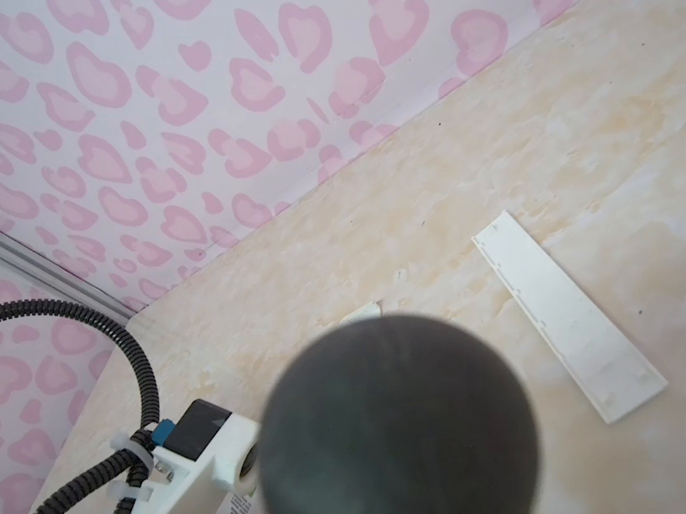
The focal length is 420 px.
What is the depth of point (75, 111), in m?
0.54
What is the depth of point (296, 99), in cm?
50.5
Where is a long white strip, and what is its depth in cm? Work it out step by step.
Location: (602, 359)
Opposite edges: (542, 336), (587, 297)
Apparent size = √((587 - 542)² + (336 - 297)²) = 60 px
Physical size ≈ 2.9 cm
Distance = focal length · physical size / apparent size = 420 · 2.9 / 60 = 20.3 cm
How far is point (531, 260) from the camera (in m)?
0.26
